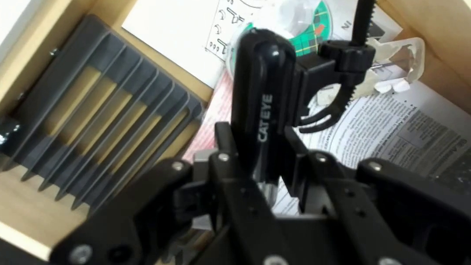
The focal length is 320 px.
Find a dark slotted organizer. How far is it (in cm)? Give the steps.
Location: (53, 159)
Edges: (45, 188), (147, 60)
Span in the image = sqrt((147 - 45)^2 + (188 - 60)^2) = 164 px
Physical span: about 15.0 cm
Distance = focal length * physical span / span in the image = 320 * 15.0 / 164 = 29.3 cm
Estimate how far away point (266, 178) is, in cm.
15.4
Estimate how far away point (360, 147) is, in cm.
32.7
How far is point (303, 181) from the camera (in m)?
0.141
